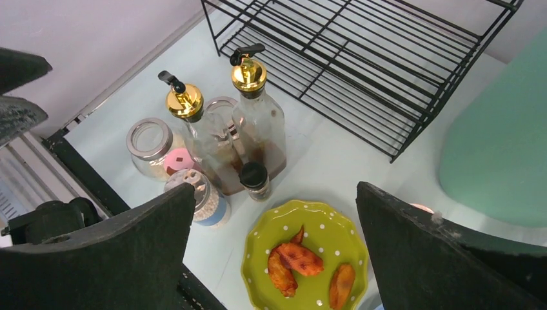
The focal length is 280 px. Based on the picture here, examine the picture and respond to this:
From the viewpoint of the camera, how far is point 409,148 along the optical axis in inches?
20.09

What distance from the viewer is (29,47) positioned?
0.49m

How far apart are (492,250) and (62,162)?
2.209 feet

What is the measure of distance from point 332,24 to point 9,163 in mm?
725

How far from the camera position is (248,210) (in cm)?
48.3

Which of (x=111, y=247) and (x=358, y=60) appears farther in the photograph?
(x=358, y=60)

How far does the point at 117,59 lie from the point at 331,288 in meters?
0.65

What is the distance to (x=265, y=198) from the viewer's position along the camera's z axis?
1.564 ft

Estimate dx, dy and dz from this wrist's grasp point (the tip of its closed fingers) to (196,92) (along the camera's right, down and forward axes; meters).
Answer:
(-0.076, -0.078, 0.116)

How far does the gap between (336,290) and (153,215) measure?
0.38 m

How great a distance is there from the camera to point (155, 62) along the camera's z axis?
614 mm

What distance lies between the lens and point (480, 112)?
372 millimetres

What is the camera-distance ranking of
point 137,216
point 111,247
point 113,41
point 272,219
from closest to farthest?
1. point 111,247
2. point 137,216
3. point 272,219
4. point 113,41

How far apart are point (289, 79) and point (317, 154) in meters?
0.17

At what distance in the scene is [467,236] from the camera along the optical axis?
0.249 ft

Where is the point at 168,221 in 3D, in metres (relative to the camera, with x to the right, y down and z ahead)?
(-0.044, 0.026, 0.113)

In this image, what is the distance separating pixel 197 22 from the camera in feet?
2.17

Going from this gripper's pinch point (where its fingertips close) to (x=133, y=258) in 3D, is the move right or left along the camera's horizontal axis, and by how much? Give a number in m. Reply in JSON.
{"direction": "left", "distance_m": 0.044}

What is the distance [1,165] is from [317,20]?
2.349ft

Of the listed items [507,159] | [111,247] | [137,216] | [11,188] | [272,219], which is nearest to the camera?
[111,247]

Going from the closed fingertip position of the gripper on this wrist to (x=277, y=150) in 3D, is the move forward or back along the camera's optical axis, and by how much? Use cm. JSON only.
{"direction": "forward", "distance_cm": 25.2}

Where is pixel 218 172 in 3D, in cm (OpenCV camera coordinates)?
(-8.3, 2.3, 40.0)

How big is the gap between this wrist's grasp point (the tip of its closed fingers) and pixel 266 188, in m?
0.29

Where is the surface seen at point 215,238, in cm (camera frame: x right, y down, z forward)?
(-10.2, 13.9, 46.8)

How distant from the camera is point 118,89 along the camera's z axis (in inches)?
23.61

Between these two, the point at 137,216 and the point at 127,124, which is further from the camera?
the point at 127,124

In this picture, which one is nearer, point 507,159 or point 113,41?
point 507,159
